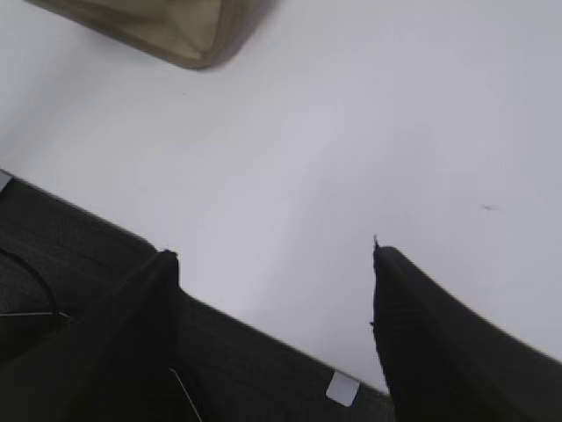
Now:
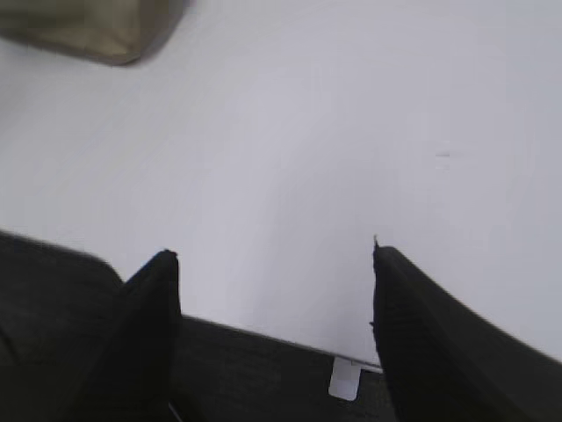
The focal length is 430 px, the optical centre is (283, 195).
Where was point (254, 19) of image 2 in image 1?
[323, 40]
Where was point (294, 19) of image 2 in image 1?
[362, 46]
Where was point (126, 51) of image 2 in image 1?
[198, 56]
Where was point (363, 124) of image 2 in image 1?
[413, 161]
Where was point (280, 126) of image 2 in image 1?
[332, 150]
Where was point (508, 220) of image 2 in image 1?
[542, 281]
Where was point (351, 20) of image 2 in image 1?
[418, 55]
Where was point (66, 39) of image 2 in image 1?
[145, 36]
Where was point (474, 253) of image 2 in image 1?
[502, 308]
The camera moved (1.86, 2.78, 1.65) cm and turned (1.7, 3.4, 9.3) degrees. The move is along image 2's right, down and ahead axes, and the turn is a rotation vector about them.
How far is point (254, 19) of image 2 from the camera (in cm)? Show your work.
In image 1: (323, 40)
Lens distortion: small
Corrected for the turn = (323, 40) rotated by (-1.7, -3.4, -9.3) degrees = (273, 52)
Disparity in y = 52 − 19 = 33 px
Pixels from centre = 52 − 195 = -143 px
Depth = (focal length × move down − pixels from centre × move ahead) ÷ disparity = (430 × 2.78 − (-143) × 1.65) ÷ 33 = (1195.4 − (-235.95)) ÷ 33 = 1431.35 ÷ 33 = 43.4 cm
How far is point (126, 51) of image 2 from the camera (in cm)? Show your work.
In image 1: (198, 56)
Lens distortion: small
Corrected for the turn = (198, 56) rotated by (-1.7, -3.4, -9.3) degrees = (152, 86)
Disparity in y = 86 − 51 = 35 px
Pixels from centre = 86 − 195 = -109 px
Depth = (focal length × move down − pixels from centre × move ahead) ÷ disparity = (430 × 2.78 − (-109) × 1.65) ÷ 35 = (1195.4 − (-179.85)) ÷ 35 = 1375.25 ÷ 35 = 39.3 cm
